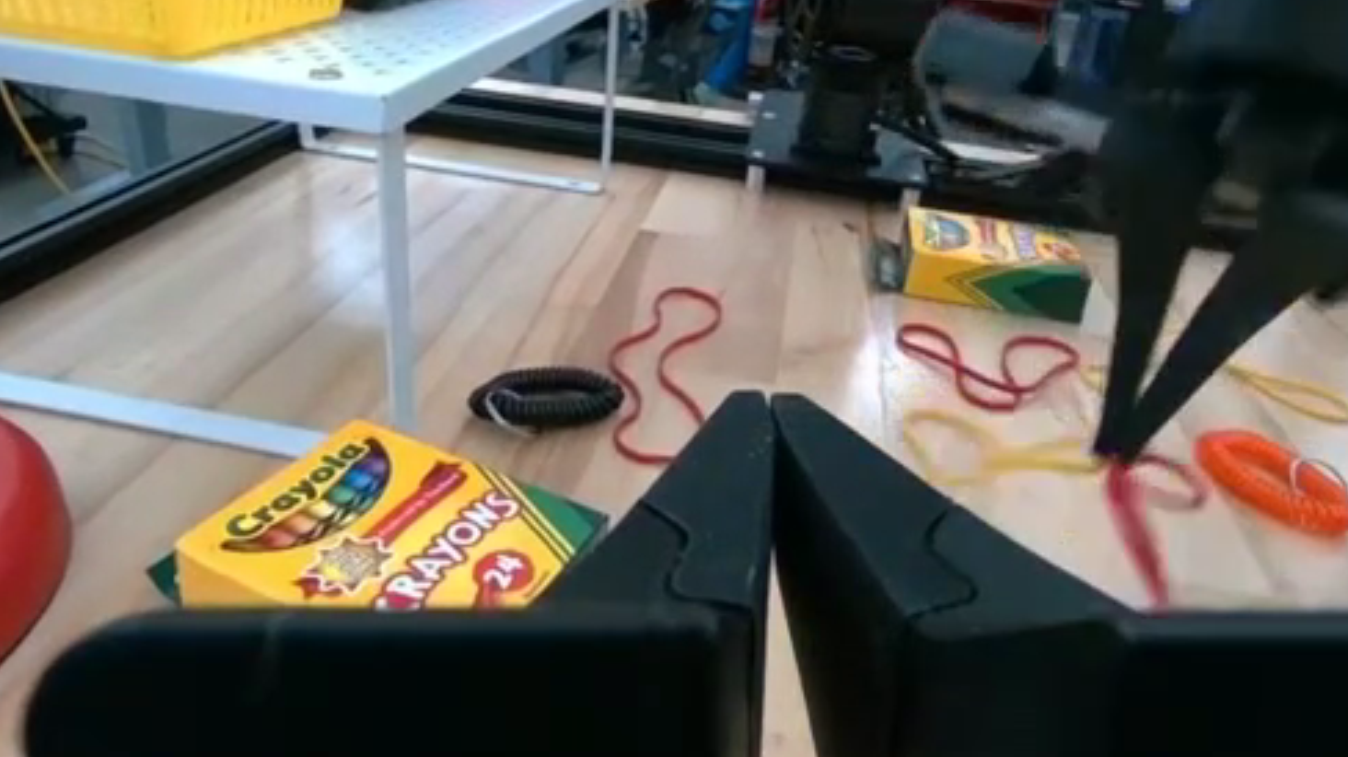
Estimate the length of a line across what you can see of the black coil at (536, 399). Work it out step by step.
Real size ≈ 5.9 cm
Opposite edges: (470, 399), (622, 399)
Size in the image = 622 - 470 = 152 px
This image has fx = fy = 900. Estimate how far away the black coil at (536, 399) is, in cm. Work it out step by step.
Depth = focal length · real size / size in the image = 900 · 5.9 / 152 = 34.9 cm
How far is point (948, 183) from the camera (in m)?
0.62
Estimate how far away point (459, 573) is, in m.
0.24
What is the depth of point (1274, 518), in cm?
34.3
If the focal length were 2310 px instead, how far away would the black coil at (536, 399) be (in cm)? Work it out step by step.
Depth = focal length · real size / size in the image = 2310 · 5.9 / 152 = 89.7 cm
